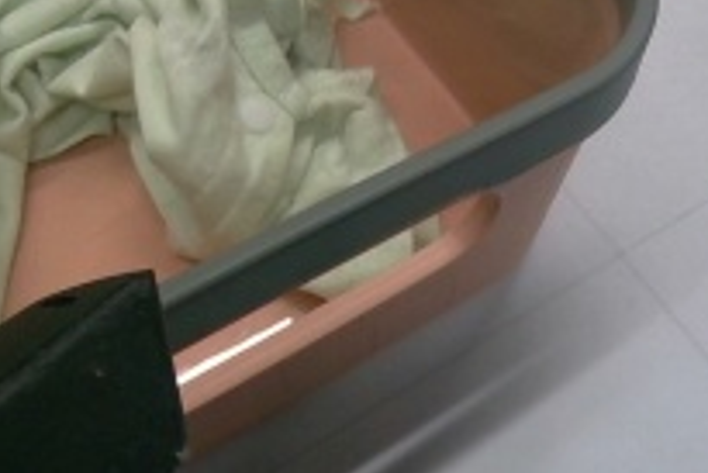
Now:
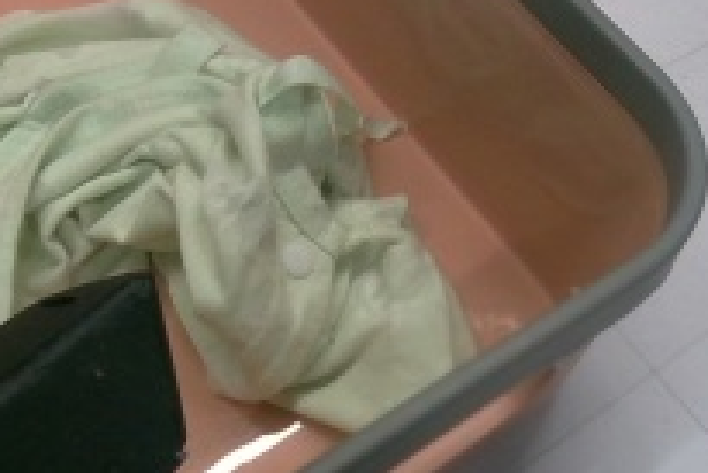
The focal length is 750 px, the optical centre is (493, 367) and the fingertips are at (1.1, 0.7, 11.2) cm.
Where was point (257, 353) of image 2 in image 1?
[211, 201]
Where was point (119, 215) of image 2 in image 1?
[79, 69]
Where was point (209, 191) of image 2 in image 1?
[164, 33]
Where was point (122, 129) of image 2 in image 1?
out of view
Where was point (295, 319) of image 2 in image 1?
[251, 171]
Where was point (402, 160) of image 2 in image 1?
[374, 41]
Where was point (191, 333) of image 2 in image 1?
[150, 187]
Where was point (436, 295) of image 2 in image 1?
[400, 164]
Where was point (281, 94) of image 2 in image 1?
out of view
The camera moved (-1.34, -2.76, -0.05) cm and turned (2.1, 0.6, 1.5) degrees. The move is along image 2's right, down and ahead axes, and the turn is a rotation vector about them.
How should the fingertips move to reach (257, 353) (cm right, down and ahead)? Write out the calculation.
In image 1: (211, 201)
Lens distortion: small
Corrected for the turn = (211, 201) rotated by (-2.1, -0.6, -1.5) degrees = (200, 236)
Disparity in y = 236 - 353 = -117 px
Pixels from centre = 236 - 367 = -131 px
Depth = (focal length · move down - pixels from centre · move ahead) / disparity = (750 · (-2.76) - (-131) · (-0.05)) / (-117) = (-2070 - 6.55) / (-117) = -2076.55 / (-117) = 17.7 cm
Right of the camera = (x - centre x) · depth / focal length = (257 - 493) · 17.7 / 750 = -5.6 cm
Down from the camera = (y - centre y) · depth / focal length = (353 - 367) · 17.7 / 750 = -0.3 cm
Offset = (right, down, depth) - fingertips = (-5.6, -0.3, 17.7) - (1.1, 0.7, 11.2) = (-6.7, -1.0, 6.5) cm
Between the fingers? no
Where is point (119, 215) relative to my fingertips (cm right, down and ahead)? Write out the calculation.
In image 1: (79, 69)
Lens distortion: small
Corrected for the turn = (79, 69) rotated by (-2.1, -0.6, -1.5) degrees = (67, 110)
Disparity in y = 110 - 215 = -105 px
Pixels from centre = 110 - 367 = -257 px
Depth = (focal length · move down - pixels from centre · move ahead) / disparity = (750 · (-2.76) - (-257) · (-0.05)) / (-105) = (-2070 - 12.85) / (-105) = -2082.85 / (-105) = 19.8 cm
Right of the camera ≈ -10.0 cm
Down from the camera ≈ -4.1 cm
Offset = (right, down, depth) - fingertips = (-10.0, -4.1, 19.8) - (1.1, 0.7, 11.2) = (-11.1, -4.8, 8.6) cm
Between the fingers? no
